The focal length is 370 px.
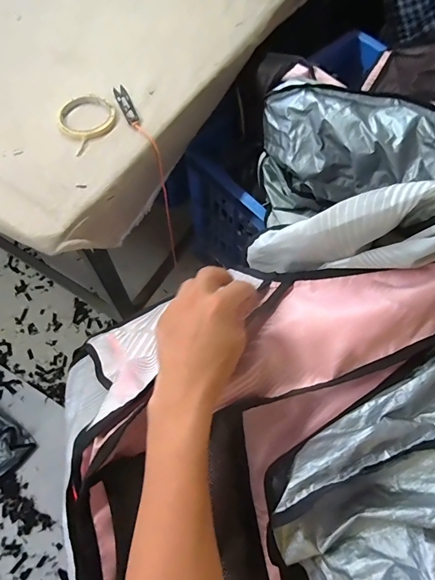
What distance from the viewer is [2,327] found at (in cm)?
120.8

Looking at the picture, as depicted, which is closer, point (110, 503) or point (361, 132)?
point (110, 503)

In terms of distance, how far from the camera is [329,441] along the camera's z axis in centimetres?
35.6

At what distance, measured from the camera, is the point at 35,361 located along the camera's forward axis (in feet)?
3.836

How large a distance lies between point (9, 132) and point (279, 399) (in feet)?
1.871

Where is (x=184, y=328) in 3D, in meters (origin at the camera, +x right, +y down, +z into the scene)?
(-0.030, 0.035, 0.340)

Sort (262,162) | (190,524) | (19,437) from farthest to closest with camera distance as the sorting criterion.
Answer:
1. (19,437)
2. (262,162)
3. (190,524)

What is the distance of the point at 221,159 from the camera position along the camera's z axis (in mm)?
852

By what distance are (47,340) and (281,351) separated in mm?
1011

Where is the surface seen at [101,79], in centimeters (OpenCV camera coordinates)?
(-19.8, -36.1, 63.6)

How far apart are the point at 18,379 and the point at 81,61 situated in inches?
35.53

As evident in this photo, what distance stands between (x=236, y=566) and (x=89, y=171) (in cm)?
53.5

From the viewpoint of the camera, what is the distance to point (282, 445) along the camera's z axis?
0.409 metres

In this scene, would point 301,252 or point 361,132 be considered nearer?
point 301,252

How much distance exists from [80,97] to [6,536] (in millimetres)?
1072

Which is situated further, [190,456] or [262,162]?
[262,162]

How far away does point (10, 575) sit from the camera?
0.934 metres

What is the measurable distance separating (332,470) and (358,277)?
0.204m

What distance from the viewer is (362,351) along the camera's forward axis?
15.60 inches

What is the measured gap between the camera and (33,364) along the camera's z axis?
1.165 meters

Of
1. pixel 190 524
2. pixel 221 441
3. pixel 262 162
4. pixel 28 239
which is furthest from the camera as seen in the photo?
pixel 262 162

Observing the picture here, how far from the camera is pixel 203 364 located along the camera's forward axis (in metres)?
0.328

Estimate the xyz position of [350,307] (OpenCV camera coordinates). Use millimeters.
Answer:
(143, 19, 400)
